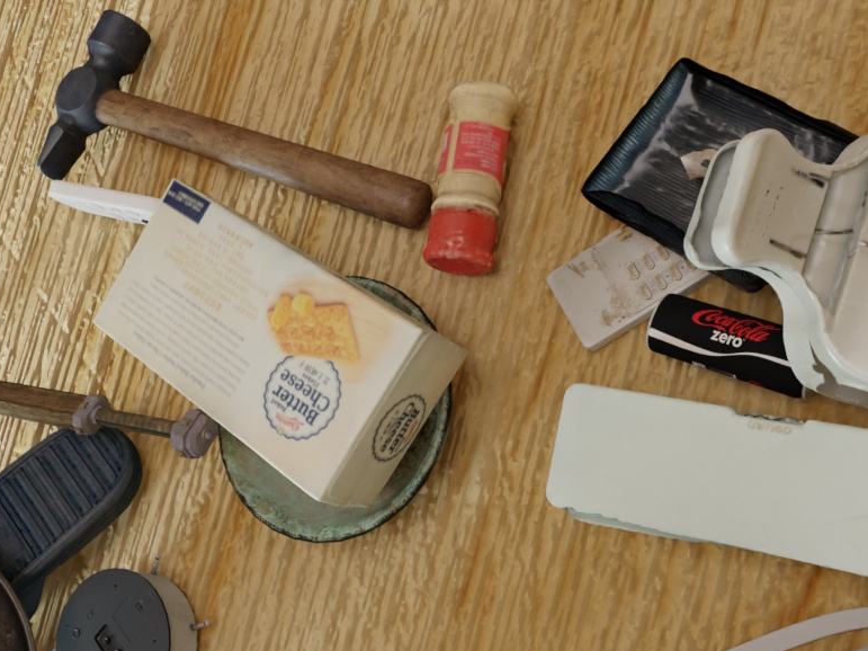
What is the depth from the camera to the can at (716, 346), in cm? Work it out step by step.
Edges: (647, 335), (805, 388)
Physical size across the line of sight ≈ 8.3 cm
Size in pixels = √((805 − 647)² + (388 − 335)²) = 167 px
Focal length ≈ 1030 px
Depth = focal length × physical size / size in pixels = 1030 × 8.3 / 167 = 51.2 cm
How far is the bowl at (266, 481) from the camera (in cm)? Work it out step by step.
Edges: (430, 319), (262, 523)
Physical size across the line of sight ≈ 15.8 cm
Size in pixels = √((430 − 262)² + (523 − 319)²) = 264 px
Depth = focal length × physical size / size in pixels = 1030 × 15.8 / 264 = 61.6 cm
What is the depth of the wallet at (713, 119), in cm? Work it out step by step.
Edges: (777, 98), (662, 246)
Physical size across the line of sight ≈ 9.5 cm
Size in pixels = √((777 − 662)² + (246 − 98)²) = 187 px
Depth = focal length × physical size / size in pixels = 1030 × 9.5 / 187 = 52.3 cm
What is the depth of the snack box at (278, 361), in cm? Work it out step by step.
Edges: (122, 267), (412, 441)
Physical size across the line of sight ≈ 19.4 cm
Size in pixels = √((412 − 122)² + (441 − 267)²) = 338 px
Depth = focal length × physical size / size in pixels = 1030 × 19.4 / 338 = 59.1 cm
